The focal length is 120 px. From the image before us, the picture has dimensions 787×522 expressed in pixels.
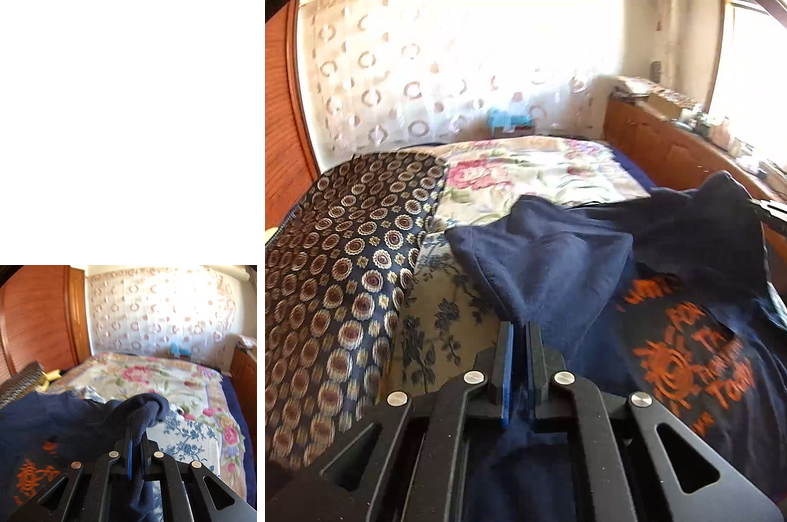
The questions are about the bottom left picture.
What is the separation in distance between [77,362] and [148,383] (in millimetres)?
905

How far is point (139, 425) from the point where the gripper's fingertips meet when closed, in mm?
21

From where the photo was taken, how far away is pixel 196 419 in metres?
0.551

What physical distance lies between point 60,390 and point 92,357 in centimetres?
65.1

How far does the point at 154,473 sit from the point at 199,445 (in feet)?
0.519

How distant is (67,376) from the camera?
983 mm

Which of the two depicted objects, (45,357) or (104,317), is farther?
(104,317)

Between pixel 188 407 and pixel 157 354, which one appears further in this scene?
pixel 157 354

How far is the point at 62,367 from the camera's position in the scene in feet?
3.636

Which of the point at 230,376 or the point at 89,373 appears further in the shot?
the point at 230,376

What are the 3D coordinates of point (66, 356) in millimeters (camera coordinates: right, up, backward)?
(-633, 386, -1131)

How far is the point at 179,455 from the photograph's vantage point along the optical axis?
0.165m

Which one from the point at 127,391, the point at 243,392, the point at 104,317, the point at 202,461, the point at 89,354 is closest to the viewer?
the point at 202,461

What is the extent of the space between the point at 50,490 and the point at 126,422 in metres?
0.100

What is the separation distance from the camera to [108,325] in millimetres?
1797

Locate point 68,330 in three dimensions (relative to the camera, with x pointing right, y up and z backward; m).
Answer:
(-0.615, 0.650, -1.047)

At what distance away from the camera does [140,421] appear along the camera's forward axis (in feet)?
0.378

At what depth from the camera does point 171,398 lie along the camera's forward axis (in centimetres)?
69.8

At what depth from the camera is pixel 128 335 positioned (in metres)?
1.783

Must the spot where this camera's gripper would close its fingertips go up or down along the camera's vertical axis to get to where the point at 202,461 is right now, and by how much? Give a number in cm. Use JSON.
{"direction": "down", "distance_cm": 6.1}

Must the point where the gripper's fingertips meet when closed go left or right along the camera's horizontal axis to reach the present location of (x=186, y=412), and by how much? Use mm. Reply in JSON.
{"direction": "right", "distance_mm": 288}

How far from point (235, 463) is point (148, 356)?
5.785 feet

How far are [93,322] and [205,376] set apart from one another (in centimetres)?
188.3

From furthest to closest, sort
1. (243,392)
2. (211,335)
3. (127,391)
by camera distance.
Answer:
(211,335) → (243,392) → (127,391)

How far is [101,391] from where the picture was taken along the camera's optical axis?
2.641 feet

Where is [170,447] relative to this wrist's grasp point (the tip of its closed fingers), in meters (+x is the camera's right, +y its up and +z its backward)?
(0.057, -0.041, -0.053)

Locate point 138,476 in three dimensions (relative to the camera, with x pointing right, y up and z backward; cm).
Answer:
(0.7, -6.5, -8.2)
